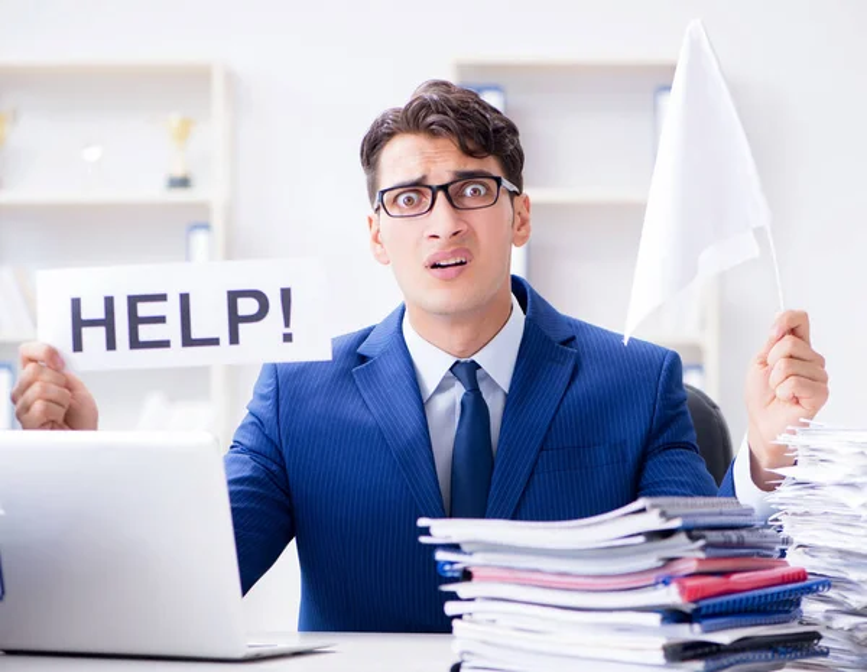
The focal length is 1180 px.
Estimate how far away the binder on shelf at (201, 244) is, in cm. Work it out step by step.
Edges: (199, 222), (199, 262)
Real size ≈ 13.1 cm
Size in the image = 262 − 222 = 40 px
Depth = focal length × real size / size in the image = 1180 × 13.1 / 40 = 386.4 cm
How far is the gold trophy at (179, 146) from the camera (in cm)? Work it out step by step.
Edges: (180, 115), (179, 189)
Real size ≈ 24.7 cm
Size in the image = √((180 − 179)² + (189 − 115)²) = 74 px
Depth = focal length × real size / size in the image = 1180 × 24.7 / 74 = 393.9 cm
